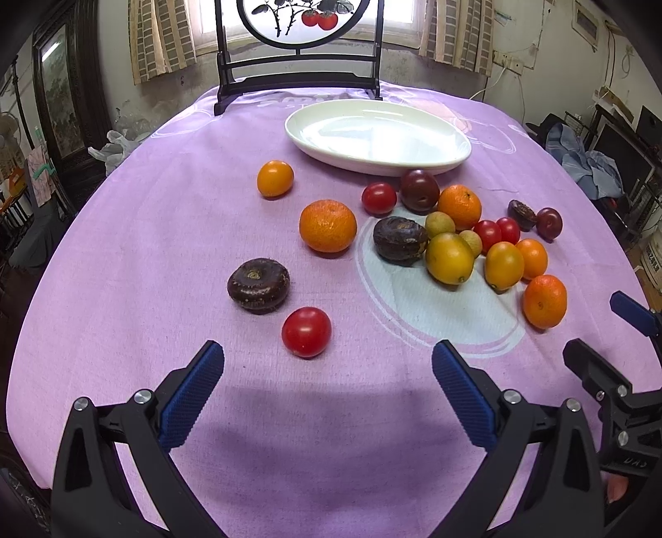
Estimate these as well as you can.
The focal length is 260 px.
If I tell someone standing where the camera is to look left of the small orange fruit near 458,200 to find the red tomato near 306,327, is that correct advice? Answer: Yes
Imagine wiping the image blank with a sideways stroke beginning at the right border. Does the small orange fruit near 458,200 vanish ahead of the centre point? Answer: Yes
